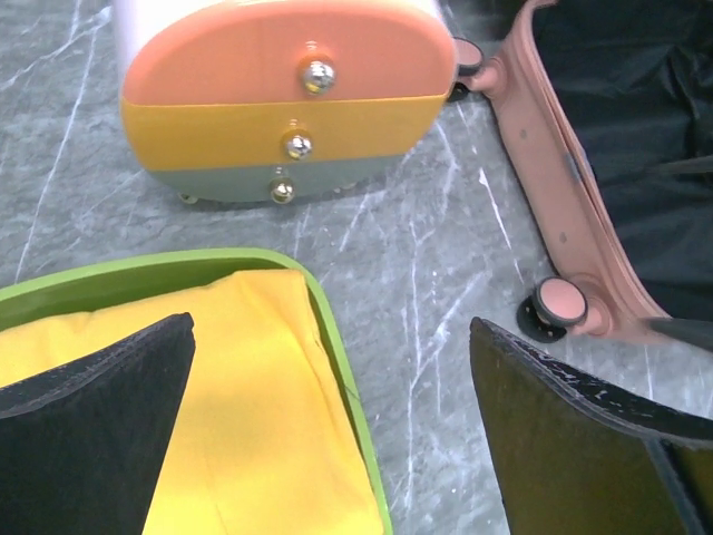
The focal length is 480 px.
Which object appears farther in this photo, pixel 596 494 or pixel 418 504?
pixel 418 504

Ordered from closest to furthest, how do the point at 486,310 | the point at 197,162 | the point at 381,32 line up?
1. the point at 381,32
2. the point at 197,162
3. the point at 486,310

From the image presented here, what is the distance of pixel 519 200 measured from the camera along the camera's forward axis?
1.849 feet

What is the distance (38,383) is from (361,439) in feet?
0.96

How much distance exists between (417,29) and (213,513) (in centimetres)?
33.0

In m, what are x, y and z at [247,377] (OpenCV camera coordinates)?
(-0.079, 0.079, 0.345)

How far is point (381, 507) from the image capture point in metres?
0.34

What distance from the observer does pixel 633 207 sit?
596mm

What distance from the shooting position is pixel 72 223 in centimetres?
42.0

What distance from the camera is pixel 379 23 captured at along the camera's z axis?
271mm

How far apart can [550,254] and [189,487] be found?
1.387 ft

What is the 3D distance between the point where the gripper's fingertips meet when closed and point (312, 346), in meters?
0.20

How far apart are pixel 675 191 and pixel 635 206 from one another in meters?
0.07

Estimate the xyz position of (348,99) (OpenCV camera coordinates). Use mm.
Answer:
(-6, -111, 320)

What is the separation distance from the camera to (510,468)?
10.9cm

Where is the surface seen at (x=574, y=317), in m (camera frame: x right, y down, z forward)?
(0.210, 0.048, 0.467)

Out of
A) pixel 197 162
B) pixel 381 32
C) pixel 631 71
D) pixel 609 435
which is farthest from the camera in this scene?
pixel 631 71

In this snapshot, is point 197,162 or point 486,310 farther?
point 486,310

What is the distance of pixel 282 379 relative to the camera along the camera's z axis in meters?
0.35

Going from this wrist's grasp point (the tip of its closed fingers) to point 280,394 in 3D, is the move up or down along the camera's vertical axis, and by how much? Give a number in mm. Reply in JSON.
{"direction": "down", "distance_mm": 72}

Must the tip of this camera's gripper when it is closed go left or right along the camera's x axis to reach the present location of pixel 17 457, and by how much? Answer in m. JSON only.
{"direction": "left", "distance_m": 0.041}

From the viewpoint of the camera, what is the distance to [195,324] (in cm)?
34.6

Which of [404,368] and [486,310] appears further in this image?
[486,310]

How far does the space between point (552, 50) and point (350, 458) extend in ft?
1.76

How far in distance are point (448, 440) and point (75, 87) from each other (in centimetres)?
49.3

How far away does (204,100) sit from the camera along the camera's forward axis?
28.9 cm

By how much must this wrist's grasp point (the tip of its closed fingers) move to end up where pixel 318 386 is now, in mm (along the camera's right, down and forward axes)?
(-20, 68, 201)
